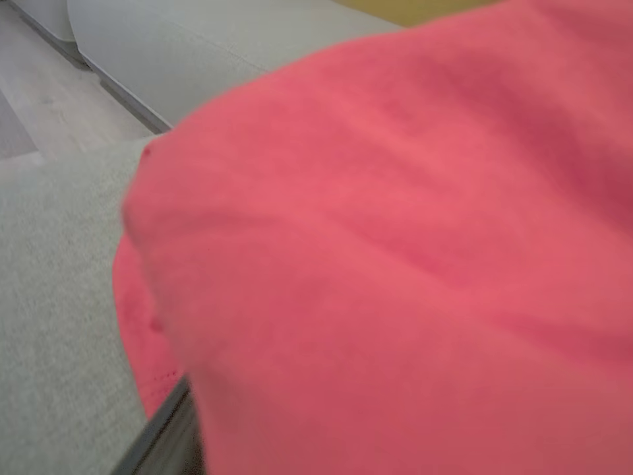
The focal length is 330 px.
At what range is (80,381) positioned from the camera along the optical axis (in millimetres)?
147

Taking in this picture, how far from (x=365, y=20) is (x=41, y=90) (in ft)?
3.926

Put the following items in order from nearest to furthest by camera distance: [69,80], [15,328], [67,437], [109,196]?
1. [67,437]
2. [15,328]
3. [109,196]
4. [69,80]

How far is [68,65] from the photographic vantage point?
1.401 meters

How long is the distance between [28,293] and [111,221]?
0.189 ft

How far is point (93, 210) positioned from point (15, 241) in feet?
0.156

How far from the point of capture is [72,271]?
18.9 cm

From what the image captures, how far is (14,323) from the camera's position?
17.1cm

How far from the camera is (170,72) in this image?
794 mm

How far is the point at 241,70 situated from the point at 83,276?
1.716 feet

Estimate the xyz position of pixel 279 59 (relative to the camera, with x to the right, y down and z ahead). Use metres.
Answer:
(-0.061, -0.300, 0.554)

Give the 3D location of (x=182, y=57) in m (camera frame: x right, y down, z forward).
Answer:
(-0.298, -0.401, 0.739)

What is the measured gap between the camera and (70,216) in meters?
0.221

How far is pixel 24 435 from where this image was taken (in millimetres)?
136

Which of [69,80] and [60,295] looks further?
[69,80]

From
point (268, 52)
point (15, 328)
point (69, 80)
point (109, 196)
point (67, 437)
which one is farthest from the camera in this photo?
point (69, 80)

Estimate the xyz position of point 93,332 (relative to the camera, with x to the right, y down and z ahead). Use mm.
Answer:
(-108, 46, 162)

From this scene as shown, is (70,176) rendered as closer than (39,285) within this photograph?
No

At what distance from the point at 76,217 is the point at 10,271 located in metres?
0.047

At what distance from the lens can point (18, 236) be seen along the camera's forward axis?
0.213 m

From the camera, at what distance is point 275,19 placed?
696 millimetres

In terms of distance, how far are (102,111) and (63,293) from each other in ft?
3.971

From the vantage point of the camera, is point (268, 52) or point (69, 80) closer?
point (268, 52)
